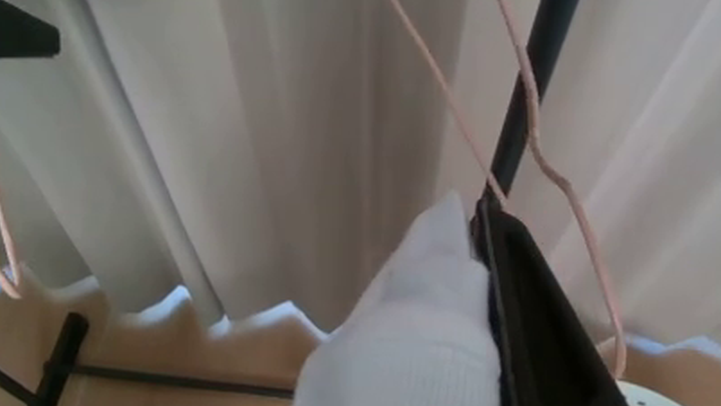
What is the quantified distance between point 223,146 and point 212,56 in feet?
0.525

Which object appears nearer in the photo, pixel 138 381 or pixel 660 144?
pixel 660 144

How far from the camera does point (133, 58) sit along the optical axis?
28.85 inches

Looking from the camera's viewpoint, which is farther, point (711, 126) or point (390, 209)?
point (390, 209)

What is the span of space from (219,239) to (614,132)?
682 mm

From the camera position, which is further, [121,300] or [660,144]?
[121,300]

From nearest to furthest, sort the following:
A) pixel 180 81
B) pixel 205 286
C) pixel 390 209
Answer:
pixel 180 81 < pixel 390 209 < pixel 205 286

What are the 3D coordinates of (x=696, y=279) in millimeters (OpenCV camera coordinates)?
(608, 135, 991)

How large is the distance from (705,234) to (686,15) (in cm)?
43.5

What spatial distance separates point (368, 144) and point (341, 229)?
0.663ft

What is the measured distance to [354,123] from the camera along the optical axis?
0.841 meters

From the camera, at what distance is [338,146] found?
2.849 feet

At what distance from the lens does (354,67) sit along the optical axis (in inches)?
29.92

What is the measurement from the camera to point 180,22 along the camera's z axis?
72.3 cm

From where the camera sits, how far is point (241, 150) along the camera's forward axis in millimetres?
922

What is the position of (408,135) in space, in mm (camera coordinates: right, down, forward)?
(69, -92, 821)

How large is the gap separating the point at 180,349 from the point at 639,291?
0.973 meters

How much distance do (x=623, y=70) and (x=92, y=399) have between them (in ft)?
3.888

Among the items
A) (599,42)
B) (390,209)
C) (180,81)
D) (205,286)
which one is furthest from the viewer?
(205,286)

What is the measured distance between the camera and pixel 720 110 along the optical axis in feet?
2.251

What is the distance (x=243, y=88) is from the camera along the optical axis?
825mm

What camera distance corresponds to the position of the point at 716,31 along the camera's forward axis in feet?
1.963

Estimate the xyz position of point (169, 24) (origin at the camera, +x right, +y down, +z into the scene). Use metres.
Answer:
(-0.215, -0.203, 0.719)
